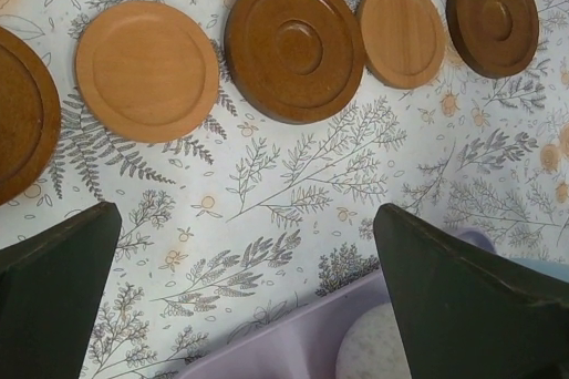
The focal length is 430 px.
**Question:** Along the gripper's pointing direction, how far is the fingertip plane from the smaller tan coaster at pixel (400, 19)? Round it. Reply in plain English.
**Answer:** The fingertips would draw even with the smaller tan coaster at pixel (400, 19) after a forward move of 0.23 metres.

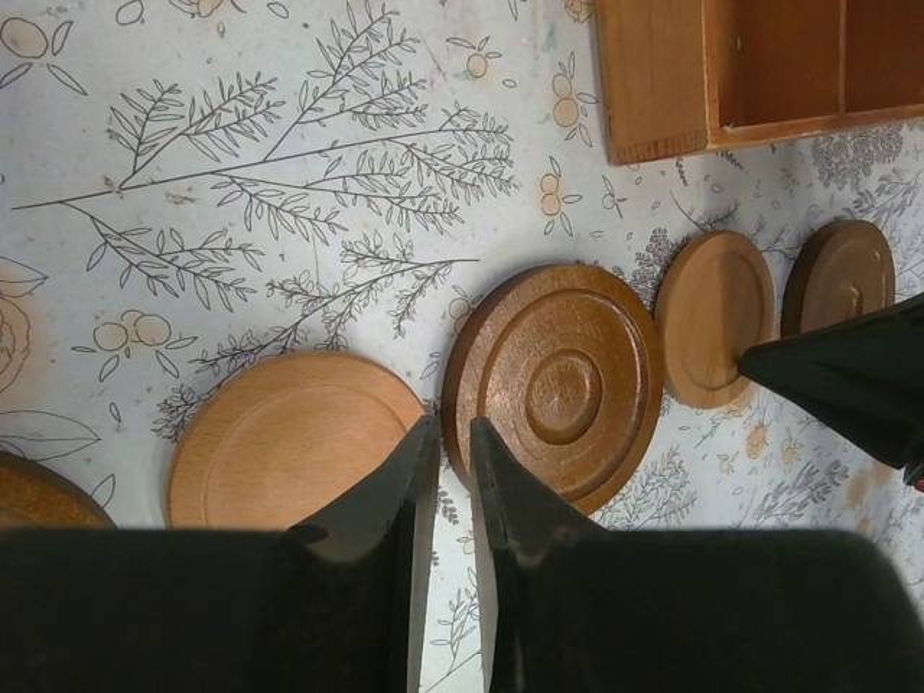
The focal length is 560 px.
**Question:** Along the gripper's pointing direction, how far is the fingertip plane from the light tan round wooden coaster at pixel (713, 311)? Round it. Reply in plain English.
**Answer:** The fingertips would draw even with the light tan round wooden coaster at pixel (713, 311) after a forward move of 0.11 metres.

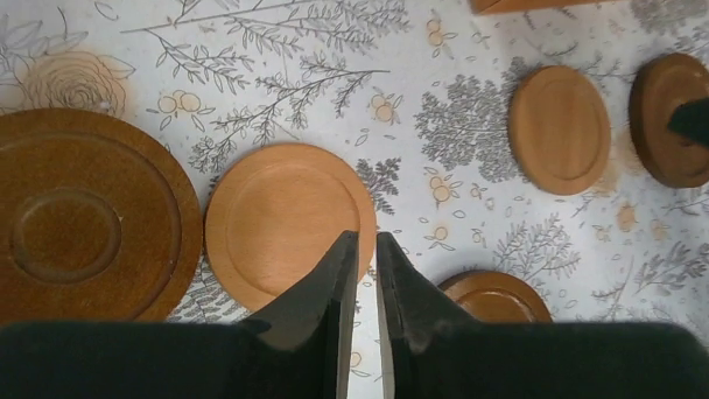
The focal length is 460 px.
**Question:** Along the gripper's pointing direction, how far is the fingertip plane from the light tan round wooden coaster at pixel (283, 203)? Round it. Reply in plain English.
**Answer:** The fingertips would draw even with the light tan round wooden coaster at pixel (283, 203) after a forward move of 0.06 metres.

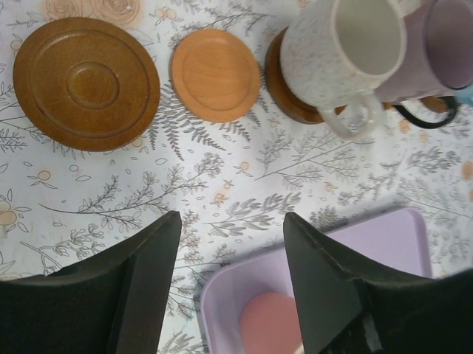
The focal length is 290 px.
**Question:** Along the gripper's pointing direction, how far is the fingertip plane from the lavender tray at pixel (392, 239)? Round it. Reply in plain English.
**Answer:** The fingertips would draw even with the lavender tray at pixel (392, 239) after a forward move of 0.09 metres.

